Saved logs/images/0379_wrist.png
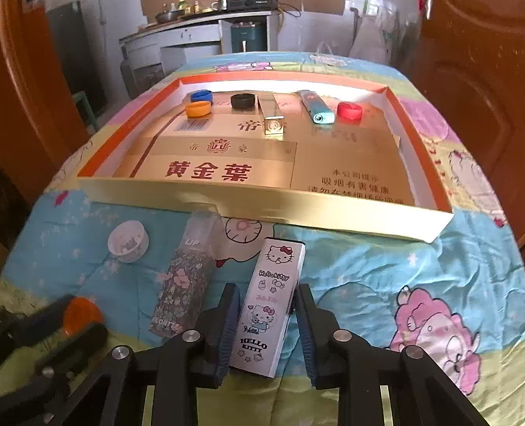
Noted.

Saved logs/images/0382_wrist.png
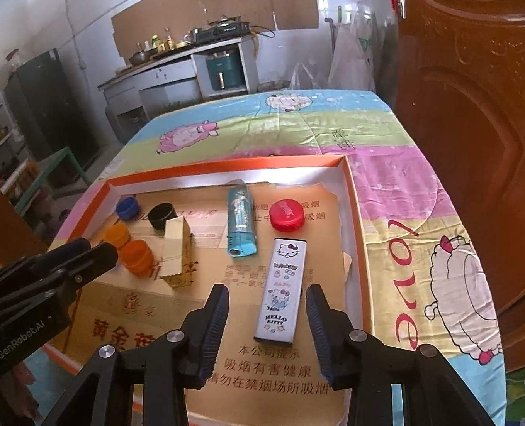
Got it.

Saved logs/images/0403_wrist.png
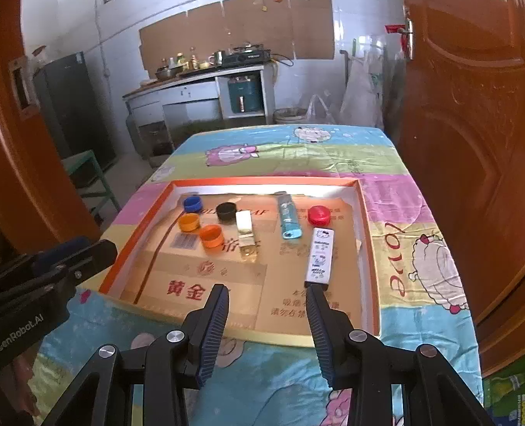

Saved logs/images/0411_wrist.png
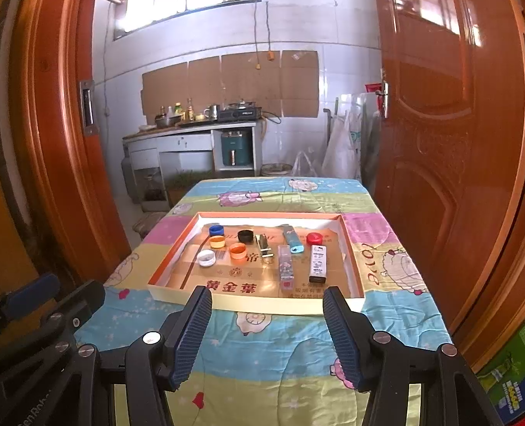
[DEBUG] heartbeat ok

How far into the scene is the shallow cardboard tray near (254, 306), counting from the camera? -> About 28.9 cm.
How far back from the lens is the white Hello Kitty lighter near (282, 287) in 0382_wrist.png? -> Approximately 15.3 cm.
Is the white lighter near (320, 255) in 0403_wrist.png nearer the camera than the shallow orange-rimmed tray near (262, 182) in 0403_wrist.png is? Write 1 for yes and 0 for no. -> 1
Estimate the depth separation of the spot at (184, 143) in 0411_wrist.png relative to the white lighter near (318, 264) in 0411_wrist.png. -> 145.1 cm behind.
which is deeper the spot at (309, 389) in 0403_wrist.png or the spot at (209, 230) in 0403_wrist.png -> The spot at (209, 230) in 0403_wrist.png is the farther one.
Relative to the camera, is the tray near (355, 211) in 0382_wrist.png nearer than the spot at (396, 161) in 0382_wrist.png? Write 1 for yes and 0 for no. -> 1
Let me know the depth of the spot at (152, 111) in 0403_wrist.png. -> Maybe 171.3 cm.
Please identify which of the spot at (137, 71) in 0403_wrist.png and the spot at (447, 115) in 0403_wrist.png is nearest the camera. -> That would be the spot at (447, 115) in 0403_wrist.png.
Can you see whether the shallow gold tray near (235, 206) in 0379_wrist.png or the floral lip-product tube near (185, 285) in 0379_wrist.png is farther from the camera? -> The shallow gold tray is the farther one.
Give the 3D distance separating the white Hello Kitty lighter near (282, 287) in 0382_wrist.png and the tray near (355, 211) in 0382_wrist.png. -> About 7.9 cm apart.
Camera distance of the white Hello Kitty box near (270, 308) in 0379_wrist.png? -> Estimated at 11.4 cm.
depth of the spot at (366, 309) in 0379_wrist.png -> The spot at (366, 309) in 0379_wrist.png sits about 11.8 cm away.
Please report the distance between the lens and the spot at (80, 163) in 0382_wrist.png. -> The depth is 203.5 cm.
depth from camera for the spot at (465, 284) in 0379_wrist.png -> It's roughly 11.8 cm from the lens.
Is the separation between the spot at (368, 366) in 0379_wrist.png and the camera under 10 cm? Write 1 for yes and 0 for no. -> 1
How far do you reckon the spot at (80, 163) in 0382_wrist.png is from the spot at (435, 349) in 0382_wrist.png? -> Straight line: 293.8 cm.
